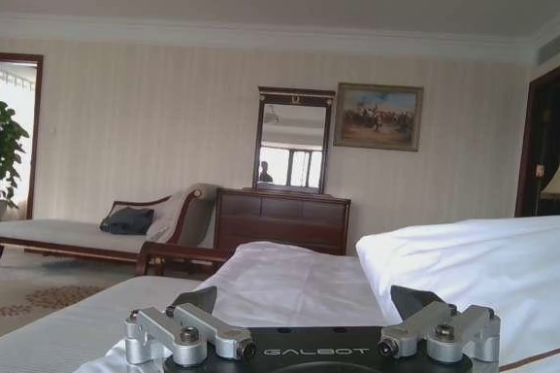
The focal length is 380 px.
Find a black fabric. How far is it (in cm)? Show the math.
Location: (130, 220)
Edge pixels: (102, 220), (151, 220)
Apparent span = 151 − 102 = 49 px
True span ≈ 44.6 cm
Distance from the camera = focal length × true span / apparent span = 380 × 44.6 / 49 = 345.9 cm
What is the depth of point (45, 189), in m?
4.010
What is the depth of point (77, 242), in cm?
320.6
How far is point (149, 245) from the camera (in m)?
1.885
